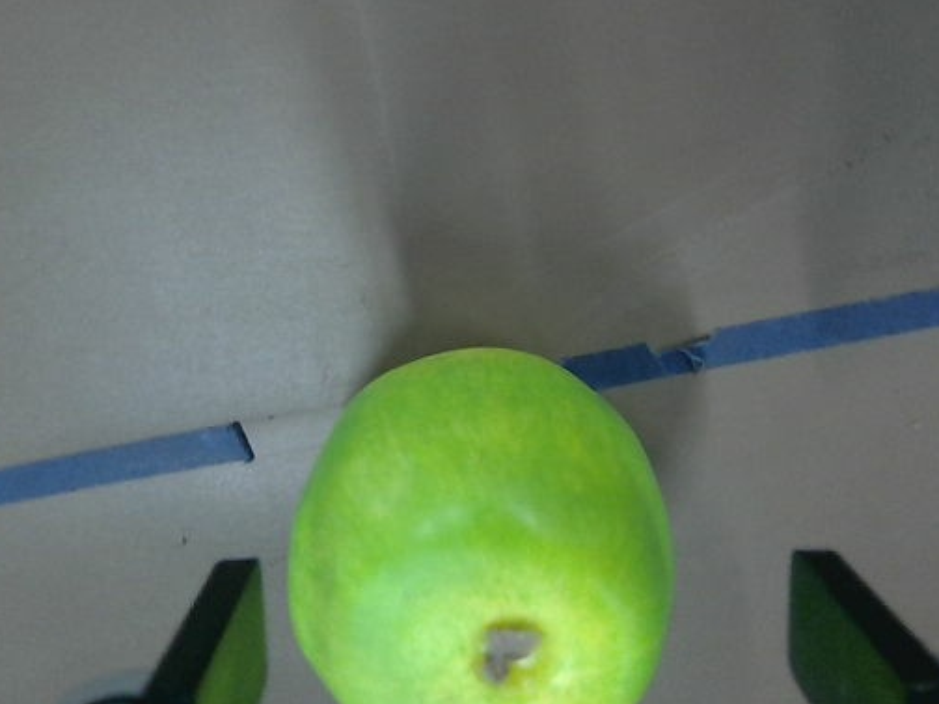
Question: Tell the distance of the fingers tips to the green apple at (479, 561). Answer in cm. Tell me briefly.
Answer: Right now, the green apple at (479, 561) is 1.5 centimeters from the gripper tips.

